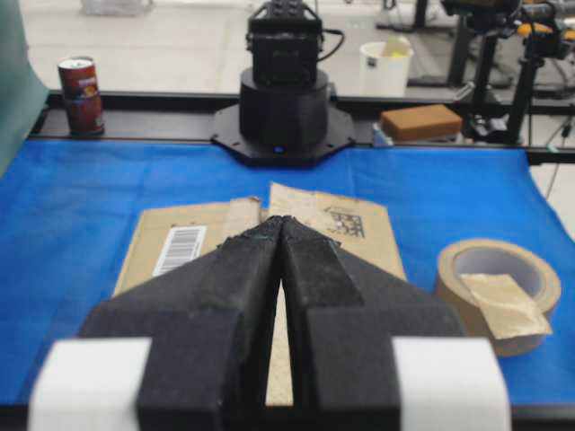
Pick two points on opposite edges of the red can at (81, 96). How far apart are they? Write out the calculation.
Physical size ≈ 5.1 cm
Edges: (63, 100), (100, 94)
Apparent size = √((100 − 63)² + (100 − 94)²) = 37 px
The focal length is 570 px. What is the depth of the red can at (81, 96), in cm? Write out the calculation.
Depth = focal length × physical size ÷ apparent size = 570 × 5.1 ÷ 37 = 78.6 cm
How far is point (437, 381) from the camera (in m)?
0.064
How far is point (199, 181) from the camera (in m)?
0.697
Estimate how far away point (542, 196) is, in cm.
70.4
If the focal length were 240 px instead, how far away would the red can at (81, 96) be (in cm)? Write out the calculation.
Depth = focal length × physical size ÷ apparent size = 240 × 5.1 ÷ 37 = 33.1 cm
